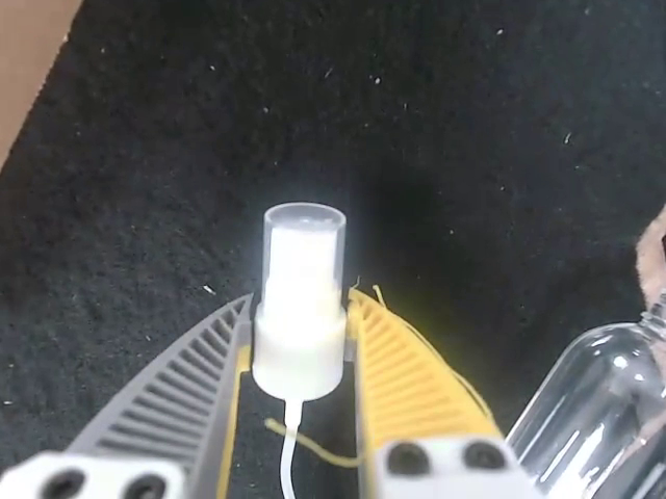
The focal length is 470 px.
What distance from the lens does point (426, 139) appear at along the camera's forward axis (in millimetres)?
139

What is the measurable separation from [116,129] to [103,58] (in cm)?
2.0

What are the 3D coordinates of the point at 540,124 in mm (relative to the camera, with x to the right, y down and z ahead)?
(64, -35, 138)

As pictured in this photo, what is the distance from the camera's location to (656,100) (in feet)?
0.45

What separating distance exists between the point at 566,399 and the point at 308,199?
4.10 inches

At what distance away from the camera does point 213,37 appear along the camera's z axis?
134mm

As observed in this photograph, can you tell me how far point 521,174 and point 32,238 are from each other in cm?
15.1

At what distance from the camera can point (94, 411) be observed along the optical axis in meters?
0.16

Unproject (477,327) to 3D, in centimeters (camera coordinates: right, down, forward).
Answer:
(5.0, 2.7, 15.2)

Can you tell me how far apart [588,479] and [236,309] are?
127 mm

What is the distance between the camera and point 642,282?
5.81 inches

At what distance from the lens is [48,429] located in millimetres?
163

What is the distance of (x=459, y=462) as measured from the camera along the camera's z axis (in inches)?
3.00

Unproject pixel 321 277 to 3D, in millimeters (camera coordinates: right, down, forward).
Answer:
(0, 8, 114)

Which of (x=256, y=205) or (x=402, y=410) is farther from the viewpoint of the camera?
(x=256, y=205)

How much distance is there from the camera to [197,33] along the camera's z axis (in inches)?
5.27

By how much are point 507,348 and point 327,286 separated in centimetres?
7.4

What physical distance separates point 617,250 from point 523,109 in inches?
2.07

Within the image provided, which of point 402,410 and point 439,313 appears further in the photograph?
point 439,313

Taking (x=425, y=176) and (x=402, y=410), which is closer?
(x=402, y=410)

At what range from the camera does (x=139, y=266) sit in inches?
5.88
